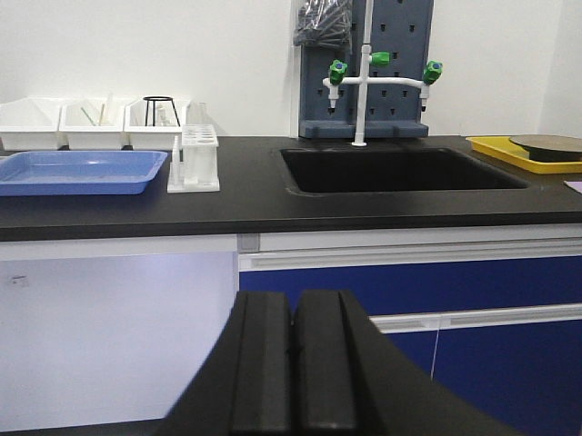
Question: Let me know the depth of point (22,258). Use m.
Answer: ~0.725 metres.

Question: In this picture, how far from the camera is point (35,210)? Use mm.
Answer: ~760 millimetres.

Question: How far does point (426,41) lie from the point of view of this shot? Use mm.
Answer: ~1393 millimetres.

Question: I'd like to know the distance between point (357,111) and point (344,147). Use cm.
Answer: ~11.6 centimetres.

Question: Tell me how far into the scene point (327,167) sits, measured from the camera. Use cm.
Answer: ~128.7 centimetres.

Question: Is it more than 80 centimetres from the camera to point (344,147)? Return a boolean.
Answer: True

